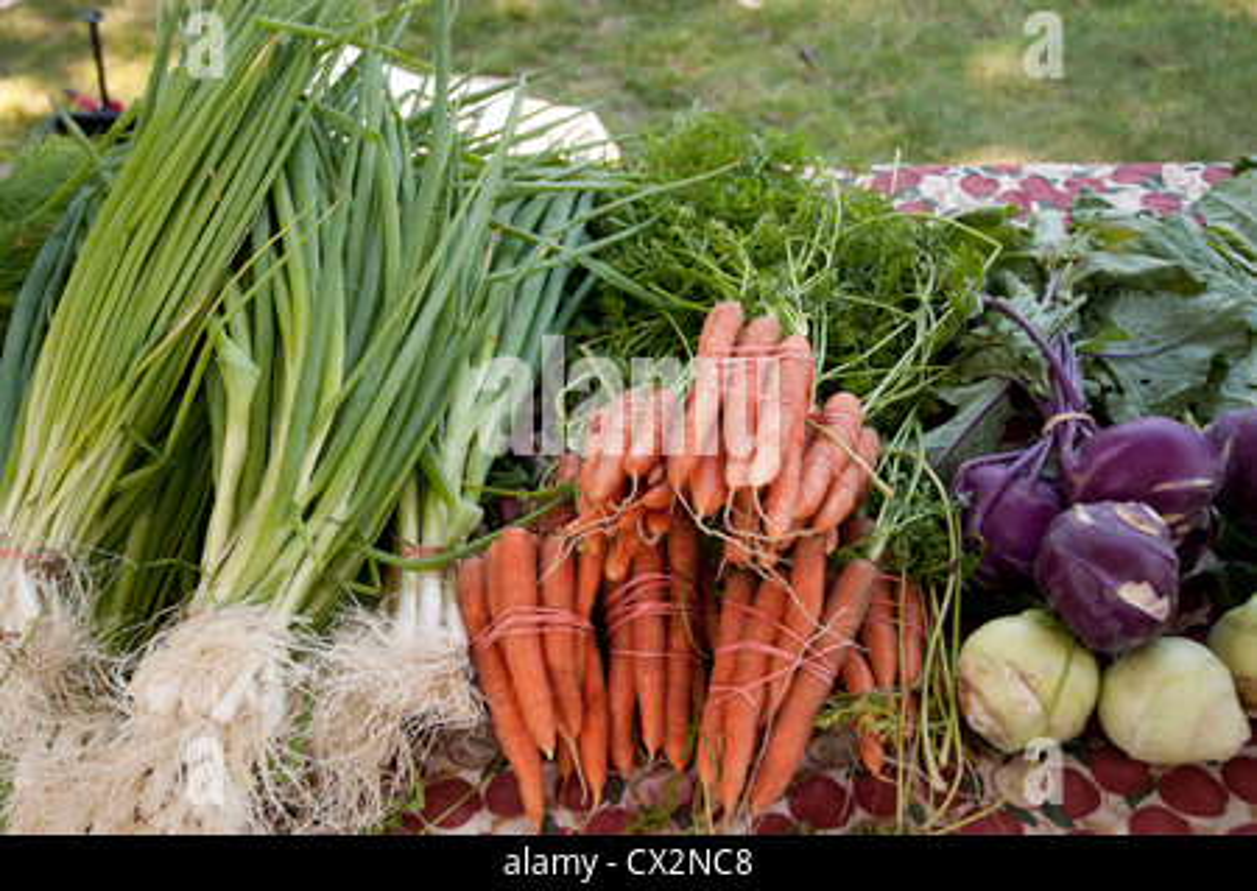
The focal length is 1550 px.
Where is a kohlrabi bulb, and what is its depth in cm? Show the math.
Location: (1026, 682)
Endpoints: (959, 663), (1093, 702)
Size in the image = √((1093 − 959)² + (702 − 663)²) = 140 px
True size ≈ 7.4 cm
Distance = focal length × true size ÷ size in the image = 1550 × 7.4 ÷ 140 = 81.9 cm
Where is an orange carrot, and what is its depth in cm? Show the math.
Location: (501, 691)
Endpoints: (462, 562), (540, 828)
Size in the image = √((540 − 462)² + (828 − 562)²) = 277 px
True size ≈ 15.3 cm
Distance = focal length × true size ÷ size in the image = 1550 × 15.3 ÷ 277 = 85.6 cm
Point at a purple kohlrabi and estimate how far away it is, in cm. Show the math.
Location: (1110, 573)
Endpoints: (1079, 504), (1141, 641)
Size in the image = √((1141 − 1079)² + (641 − 504)²) = 150 px
True size ≈ 7.7 cm
Distance = focal length × true size ÷ size in the image = 1550 × 7.7 ÷ 150 = 79.6 cm
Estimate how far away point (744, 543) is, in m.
0.818
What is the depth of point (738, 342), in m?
0.883
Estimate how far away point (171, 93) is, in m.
0.901
